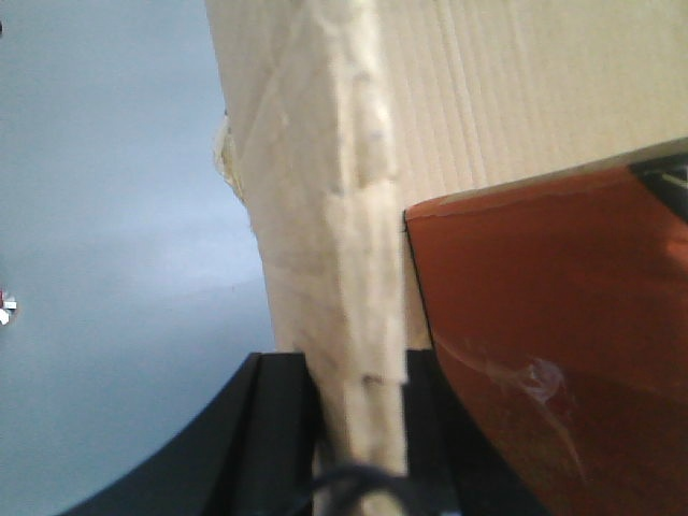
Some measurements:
depth reading for the surface at (665, 453) ... 11.9 cm
the brown cardboard box near (324, 161) depth value ... 7.9 cm
the surface at (479, 128) depth ... 26.1 cm
